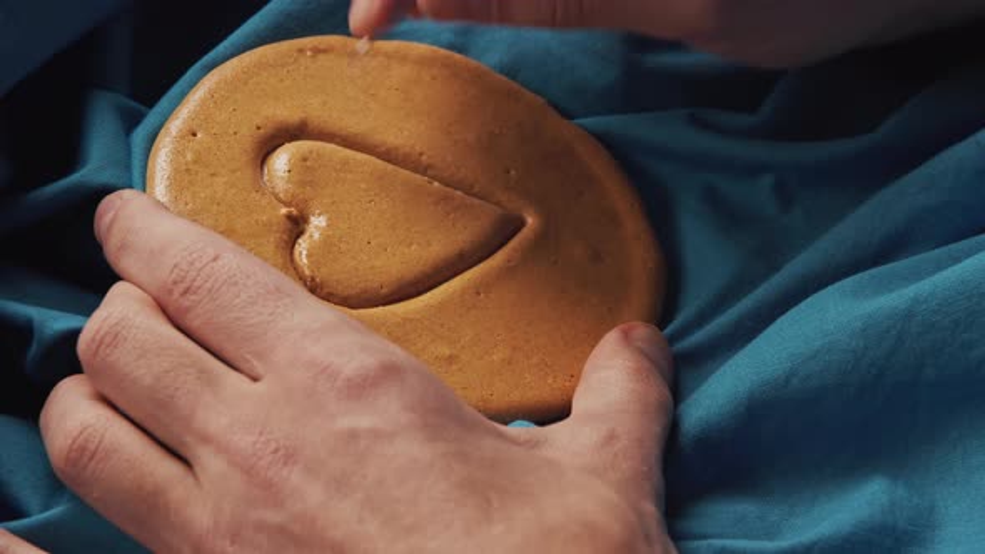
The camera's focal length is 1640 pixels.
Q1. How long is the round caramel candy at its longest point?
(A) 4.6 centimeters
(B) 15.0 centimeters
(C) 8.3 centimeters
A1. B

